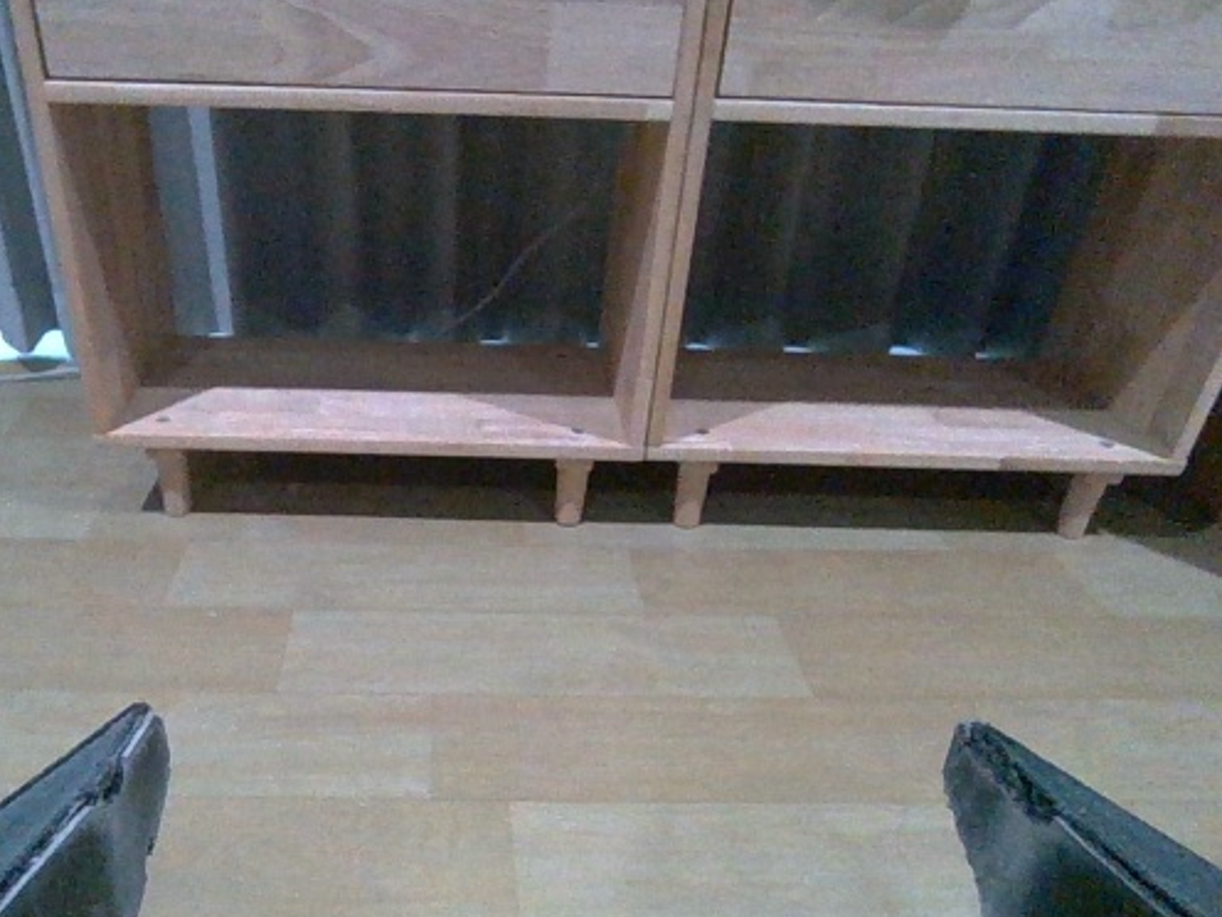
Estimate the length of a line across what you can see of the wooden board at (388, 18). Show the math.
True size ~ 54.5 cm
Edges: (38, 18), (681, 18)
Size in pixels = 681 - 38 = 643 px
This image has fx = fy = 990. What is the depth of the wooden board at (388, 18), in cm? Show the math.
Depth = focal length * true size / size in pixels = 990 * 54.5 / 643 = 83.9 cm
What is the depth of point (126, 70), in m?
0.848
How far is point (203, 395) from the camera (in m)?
1.197
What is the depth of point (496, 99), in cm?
86.1
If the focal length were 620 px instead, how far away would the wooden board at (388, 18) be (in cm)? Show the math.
Depth = focal length * true size / size in pixels = 620 * 54.5 / 643 = 52.6 cm
